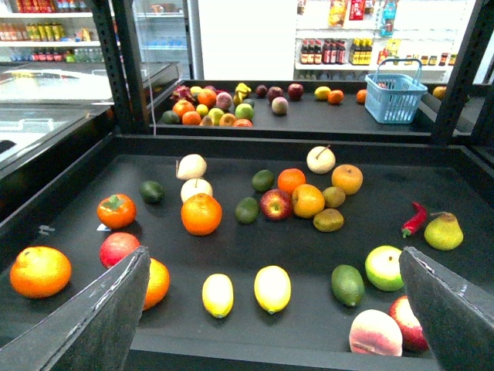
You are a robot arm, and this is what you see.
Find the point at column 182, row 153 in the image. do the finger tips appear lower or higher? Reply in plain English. The finger tips are lower in the image.
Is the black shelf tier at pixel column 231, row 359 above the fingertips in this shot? No.
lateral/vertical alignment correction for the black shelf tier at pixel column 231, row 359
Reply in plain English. Move the gripper 1.2 inches left and 14.1 inches down.
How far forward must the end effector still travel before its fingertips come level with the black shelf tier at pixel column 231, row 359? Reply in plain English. The black shelf tier at pixel column 231, row 359 is 7.1 inches ahead.
